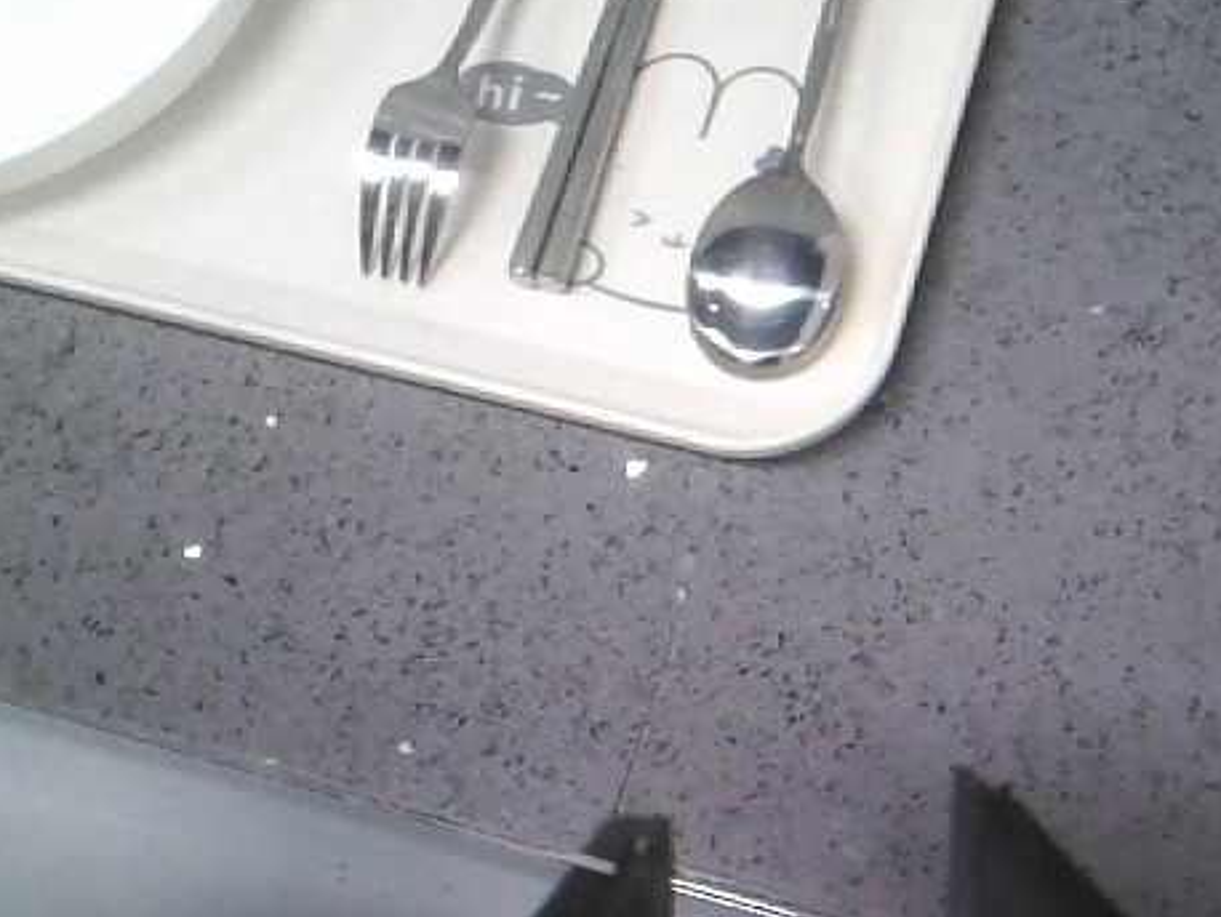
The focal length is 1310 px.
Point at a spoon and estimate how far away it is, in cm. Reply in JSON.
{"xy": [766, 270], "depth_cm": 30.3}
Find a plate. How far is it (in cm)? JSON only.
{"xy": [73, 33], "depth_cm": 34.8}
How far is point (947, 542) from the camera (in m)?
0.29
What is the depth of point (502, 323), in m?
0.32
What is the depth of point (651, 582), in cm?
29.3
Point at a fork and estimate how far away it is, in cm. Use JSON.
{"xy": [411, 163], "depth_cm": 32.2}
